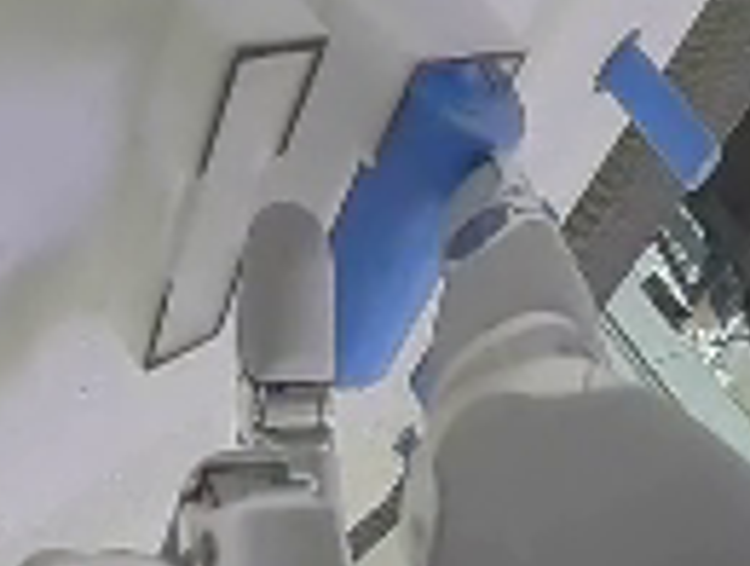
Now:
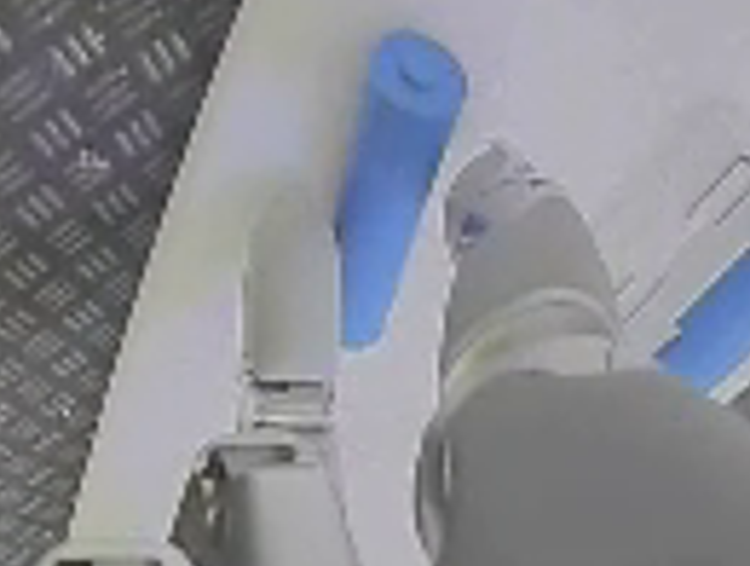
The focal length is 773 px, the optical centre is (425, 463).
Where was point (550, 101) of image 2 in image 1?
out of view
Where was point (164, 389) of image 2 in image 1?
out of view
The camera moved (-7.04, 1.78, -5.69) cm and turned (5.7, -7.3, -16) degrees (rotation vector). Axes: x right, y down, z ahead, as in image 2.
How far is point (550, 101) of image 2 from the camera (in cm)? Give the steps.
In image 1: out of view, so can't triangulate
Depth by eye ≈ 13.8 cm
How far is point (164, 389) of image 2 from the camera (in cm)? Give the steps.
In image 1: out of view, so can't triangulate
Depth by eye ≈ 15.2 cm
